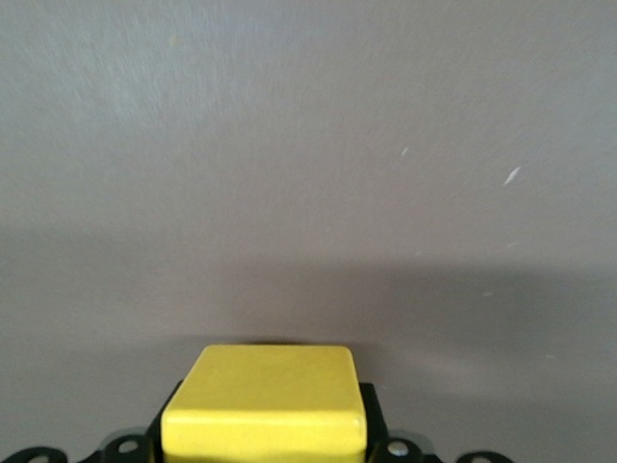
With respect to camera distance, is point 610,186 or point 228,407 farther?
point 610,186

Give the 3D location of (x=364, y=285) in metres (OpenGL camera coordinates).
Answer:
(0.021, -0.020, -0.172)

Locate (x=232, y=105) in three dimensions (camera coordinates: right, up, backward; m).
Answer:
(-0.027, 0.045, -0.167)

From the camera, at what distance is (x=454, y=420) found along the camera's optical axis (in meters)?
0.177

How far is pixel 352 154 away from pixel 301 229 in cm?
3.2

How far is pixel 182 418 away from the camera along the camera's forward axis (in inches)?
4.71

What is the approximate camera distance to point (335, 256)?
0.171 metres

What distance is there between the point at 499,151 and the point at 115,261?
0.147 m

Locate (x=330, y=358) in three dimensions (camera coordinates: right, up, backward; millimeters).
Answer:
(8, -44, -158)

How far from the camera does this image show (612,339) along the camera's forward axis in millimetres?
172

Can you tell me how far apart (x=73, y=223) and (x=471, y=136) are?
0.150 meters

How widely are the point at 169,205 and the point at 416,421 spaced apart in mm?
125

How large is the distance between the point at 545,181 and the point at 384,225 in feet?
0.197

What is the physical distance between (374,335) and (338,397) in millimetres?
47

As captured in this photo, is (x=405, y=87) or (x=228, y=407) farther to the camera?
(x=405, y=87)

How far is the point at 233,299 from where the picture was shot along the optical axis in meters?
0.174

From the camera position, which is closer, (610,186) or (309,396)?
(309,396)

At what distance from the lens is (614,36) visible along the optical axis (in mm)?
160

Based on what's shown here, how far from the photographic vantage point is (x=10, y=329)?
17.8cm

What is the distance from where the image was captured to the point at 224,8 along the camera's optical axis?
163mm

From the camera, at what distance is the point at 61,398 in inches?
7.12
